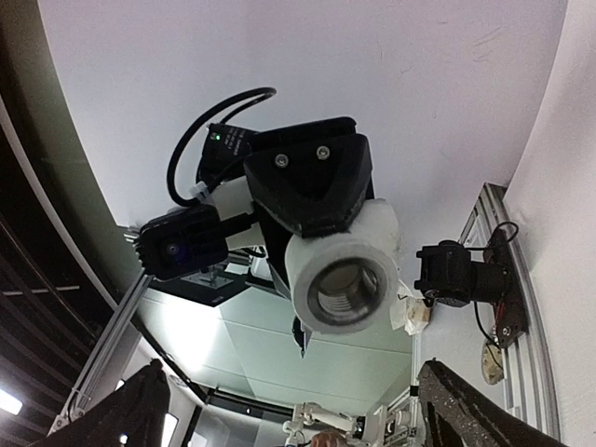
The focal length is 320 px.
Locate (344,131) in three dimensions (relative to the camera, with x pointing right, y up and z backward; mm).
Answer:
(30, 53, -177)

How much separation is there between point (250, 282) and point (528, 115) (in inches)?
21.63

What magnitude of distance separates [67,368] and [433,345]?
2.483 metres

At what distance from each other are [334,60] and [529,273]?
434 millimetres

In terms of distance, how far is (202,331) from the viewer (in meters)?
2.189

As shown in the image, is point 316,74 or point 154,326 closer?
point 316,74

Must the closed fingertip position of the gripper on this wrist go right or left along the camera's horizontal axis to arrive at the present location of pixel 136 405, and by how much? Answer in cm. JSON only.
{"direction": "left", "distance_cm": 4.8}

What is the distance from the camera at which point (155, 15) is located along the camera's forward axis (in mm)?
439

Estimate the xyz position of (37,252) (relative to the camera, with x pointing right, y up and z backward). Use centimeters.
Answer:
(-162.5, -18.4, -160.9)

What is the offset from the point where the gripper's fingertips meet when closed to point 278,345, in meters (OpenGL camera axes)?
(-0.085, -0.749, -1.931)

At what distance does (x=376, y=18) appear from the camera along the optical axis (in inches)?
15.15

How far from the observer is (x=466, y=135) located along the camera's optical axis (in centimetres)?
47.1

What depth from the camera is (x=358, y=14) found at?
0.388 metres

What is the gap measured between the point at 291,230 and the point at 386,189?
51.5 centimetres

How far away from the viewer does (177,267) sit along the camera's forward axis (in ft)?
0.612

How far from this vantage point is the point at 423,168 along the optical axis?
0.540 m

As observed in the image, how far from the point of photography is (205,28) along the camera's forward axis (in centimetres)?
44.7

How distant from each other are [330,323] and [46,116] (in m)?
1.633

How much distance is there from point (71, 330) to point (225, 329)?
1218 mm

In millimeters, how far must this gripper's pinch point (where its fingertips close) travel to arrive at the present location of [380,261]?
48

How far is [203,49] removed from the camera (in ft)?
1.557

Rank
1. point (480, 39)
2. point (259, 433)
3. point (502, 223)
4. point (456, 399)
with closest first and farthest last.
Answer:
point (456, 399) < point (480, 39) < point (502, 223) < point (259, 433)

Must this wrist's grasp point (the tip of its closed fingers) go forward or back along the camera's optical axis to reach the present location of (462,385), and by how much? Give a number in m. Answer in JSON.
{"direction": "back", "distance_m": 0.018}

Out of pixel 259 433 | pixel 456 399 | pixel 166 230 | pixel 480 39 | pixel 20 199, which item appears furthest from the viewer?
pixel 259 433

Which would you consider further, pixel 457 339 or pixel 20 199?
pixel 20 199

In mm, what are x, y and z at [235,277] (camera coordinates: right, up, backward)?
(-162, -155, -909)

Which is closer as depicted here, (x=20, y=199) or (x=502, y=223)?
(x=502, y=223)
